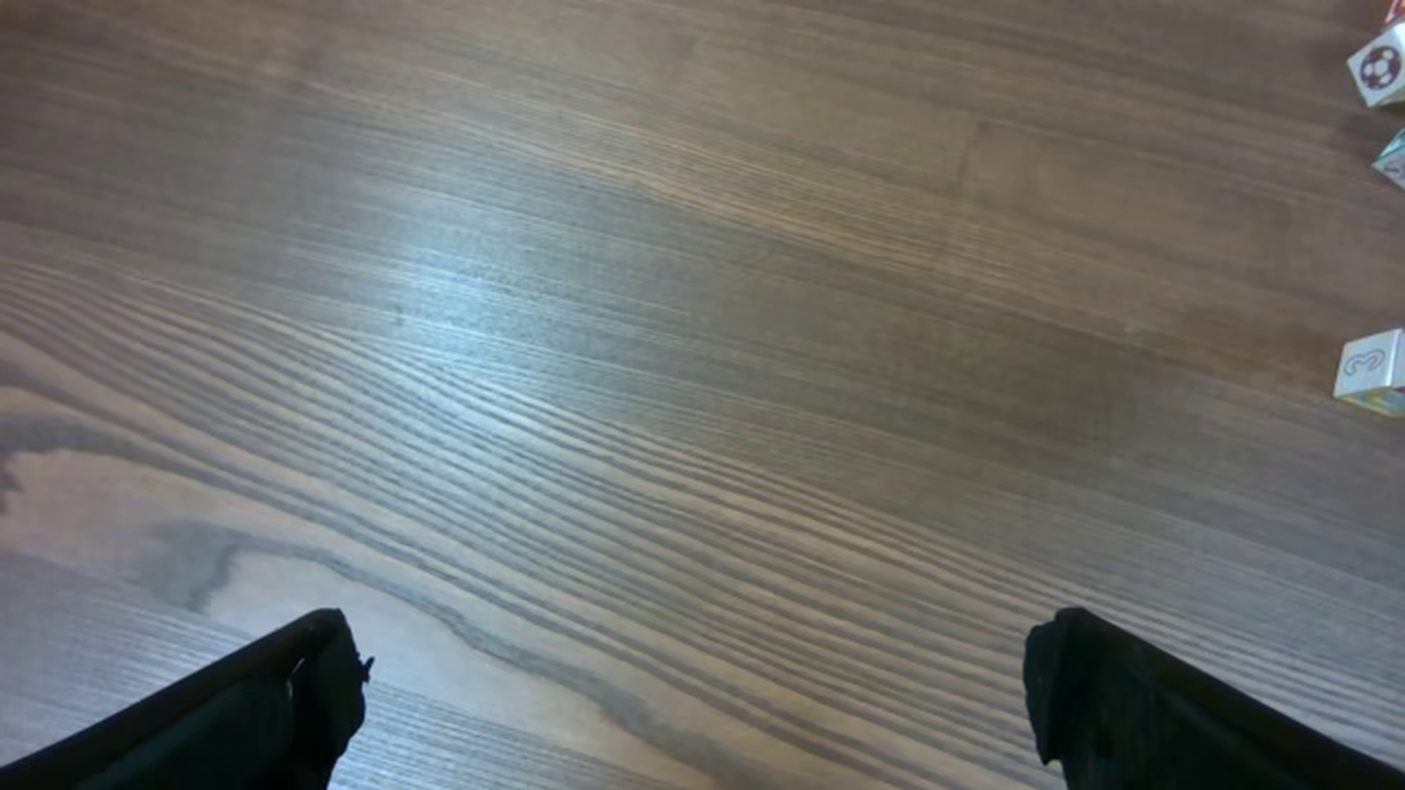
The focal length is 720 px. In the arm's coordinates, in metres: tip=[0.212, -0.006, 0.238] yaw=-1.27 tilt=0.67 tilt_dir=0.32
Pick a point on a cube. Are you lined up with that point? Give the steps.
Cube: pixel (1373, 354)
Where the gripper would land, going straight down: (705, 579)
Gap right in the image ≈ 0.327 m
Gap up in the image ≈ 0.111 m
Image right, in the arm's axes = (cos(yaw), sin(yaw)) = (cos(-1.27), sin(-1.27)) = (0.296, -0.955)
Image up, in the arm's axes = (-sin(yaw), cos(yaw)) = (0.955, 0.296)
Move = gap right · image right + gap up · image up = 0.327 · (0.296, -0.955) + 0.111 · (0.955, 0.296) = (0.203, -0.279) m
Target = tip + move = (0.212, -0.006) + (0.203, -0.279) = (0.415, -0.285) m
Distance to move = √(0.203² + (-0.279)²) = 0.345 m
Lined up (within 0.02 m)? 0.345 ≥ 0.02, so no
